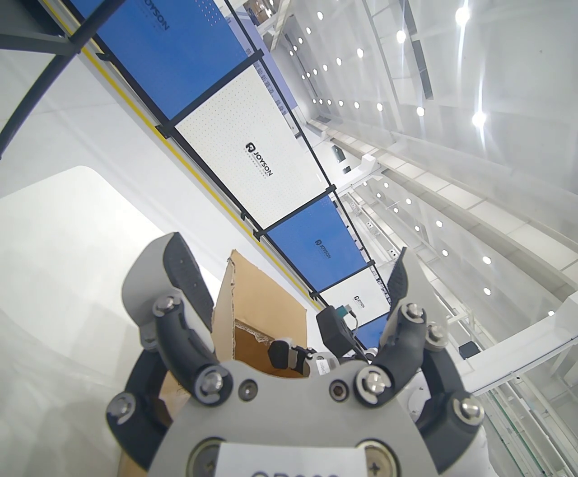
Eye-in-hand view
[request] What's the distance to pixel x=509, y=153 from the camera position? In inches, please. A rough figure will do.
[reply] 158 in.
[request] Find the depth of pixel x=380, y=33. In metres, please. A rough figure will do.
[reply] 4.89 m.
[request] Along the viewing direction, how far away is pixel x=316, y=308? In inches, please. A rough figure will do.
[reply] 135 in.
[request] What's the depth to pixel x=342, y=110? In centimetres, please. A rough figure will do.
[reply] 782 cm.
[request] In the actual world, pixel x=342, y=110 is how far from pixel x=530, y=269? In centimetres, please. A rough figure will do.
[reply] 729 cm.
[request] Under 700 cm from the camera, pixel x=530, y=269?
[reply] Yes.
